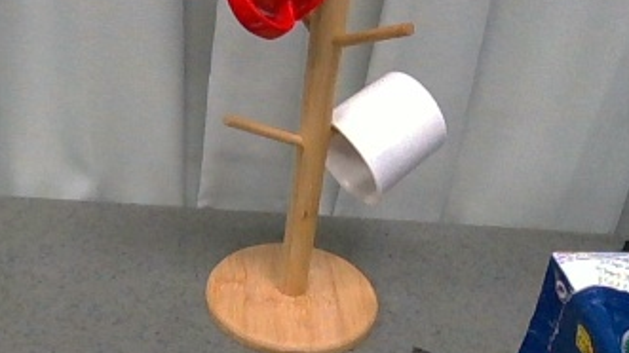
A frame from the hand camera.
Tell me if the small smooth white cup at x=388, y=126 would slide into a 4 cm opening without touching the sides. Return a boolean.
False
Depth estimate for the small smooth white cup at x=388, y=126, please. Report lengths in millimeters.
496 mm or so.
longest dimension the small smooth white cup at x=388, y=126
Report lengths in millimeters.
Best guess, 87 mm.
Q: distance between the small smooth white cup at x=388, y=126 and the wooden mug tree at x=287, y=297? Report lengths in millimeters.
Best guess: 149 mm.
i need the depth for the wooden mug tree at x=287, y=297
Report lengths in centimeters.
It's about 57.0 cm away.
